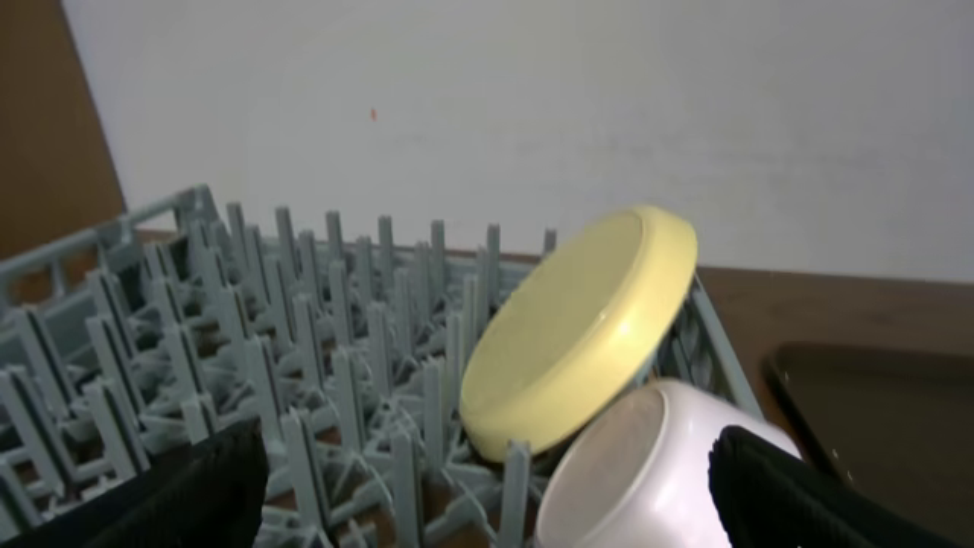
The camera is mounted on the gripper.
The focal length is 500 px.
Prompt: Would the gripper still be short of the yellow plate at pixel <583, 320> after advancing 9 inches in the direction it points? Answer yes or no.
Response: No.

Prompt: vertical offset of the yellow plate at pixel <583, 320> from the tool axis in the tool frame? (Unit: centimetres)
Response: 5.2 centimetres down.

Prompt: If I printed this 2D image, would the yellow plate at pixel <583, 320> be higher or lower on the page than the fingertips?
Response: Higher.

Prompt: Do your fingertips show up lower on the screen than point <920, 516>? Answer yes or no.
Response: No.

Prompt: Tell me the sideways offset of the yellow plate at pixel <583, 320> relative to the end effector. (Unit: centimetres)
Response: 4.5 centimetres to the right.

